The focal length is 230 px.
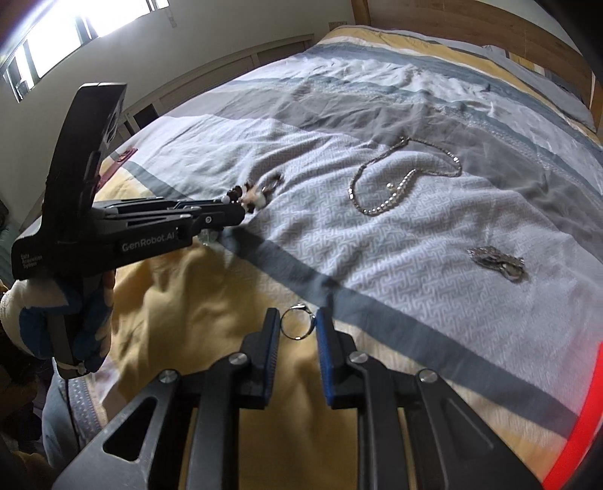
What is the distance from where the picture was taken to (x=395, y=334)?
12.6 centimetres

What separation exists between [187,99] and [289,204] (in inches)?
52.35

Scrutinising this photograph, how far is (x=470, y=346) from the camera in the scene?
0.109 m

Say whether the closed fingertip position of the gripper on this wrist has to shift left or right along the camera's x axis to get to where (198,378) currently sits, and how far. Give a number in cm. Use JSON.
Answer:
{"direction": "left", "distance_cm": 3.8}

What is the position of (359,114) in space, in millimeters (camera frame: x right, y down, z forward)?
(92, -209, 293)

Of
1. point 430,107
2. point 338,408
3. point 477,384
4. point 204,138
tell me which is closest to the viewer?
point 338,408

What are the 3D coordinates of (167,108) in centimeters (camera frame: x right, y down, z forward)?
(-73.2, -81.3, 95.3)

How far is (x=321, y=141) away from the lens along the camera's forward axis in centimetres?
26.0

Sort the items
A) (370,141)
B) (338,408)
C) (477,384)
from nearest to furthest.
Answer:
(338,408), (477,384), (370,141)

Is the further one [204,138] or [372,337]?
[204,138]

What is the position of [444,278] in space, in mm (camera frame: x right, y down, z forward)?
(101, 17, 137)

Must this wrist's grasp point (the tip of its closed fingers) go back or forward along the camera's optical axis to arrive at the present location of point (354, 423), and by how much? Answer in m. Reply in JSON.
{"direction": "back", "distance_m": 0.028}

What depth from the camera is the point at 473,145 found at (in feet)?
0.704

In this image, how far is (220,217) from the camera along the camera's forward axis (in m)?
0.176

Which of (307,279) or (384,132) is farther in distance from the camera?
(384,132)

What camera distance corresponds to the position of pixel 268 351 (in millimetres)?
86

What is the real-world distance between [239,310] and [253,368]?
0.086m

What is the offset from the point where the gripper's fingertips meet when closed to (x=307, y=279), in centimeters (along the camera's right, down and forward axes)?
(0.6, -1.8, 3.2)

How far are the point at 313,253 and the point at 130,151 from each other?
620 mm

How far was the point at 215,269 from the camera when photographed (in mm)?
183

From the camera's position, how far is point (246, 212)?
209 millimetres

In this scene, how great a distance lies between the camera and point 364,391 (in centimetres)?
6.2

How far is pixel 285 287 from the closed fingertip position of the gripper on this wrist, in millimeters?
36

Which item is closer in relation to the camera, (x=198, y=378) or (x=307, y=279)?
(x=198, y=378)

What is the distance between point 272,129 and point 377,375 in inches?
12.75

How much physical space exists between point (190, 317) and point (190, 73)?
1.430 metres

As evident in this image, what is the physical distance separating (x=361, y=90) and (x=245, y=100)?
250mm
